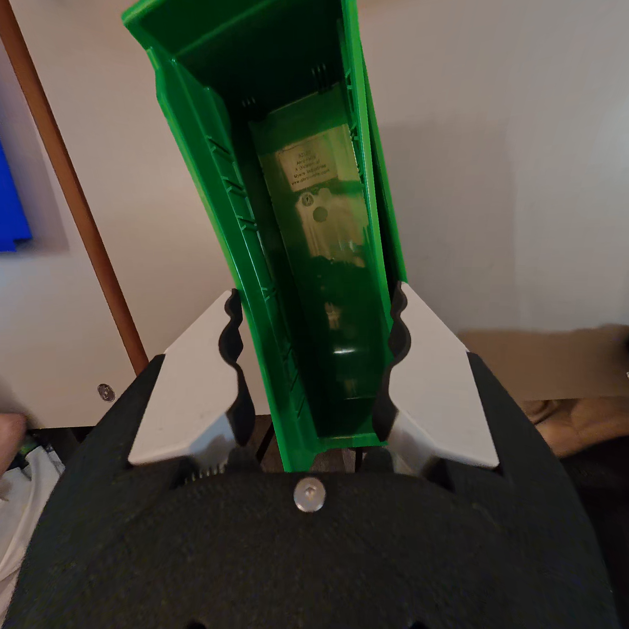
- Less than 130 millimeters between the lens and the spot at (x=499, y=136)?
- no
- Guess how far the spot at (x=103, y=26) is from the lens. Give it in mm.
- 298 millimeters
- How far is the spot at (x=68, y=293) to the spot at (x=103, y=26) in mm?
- 342 millimeters
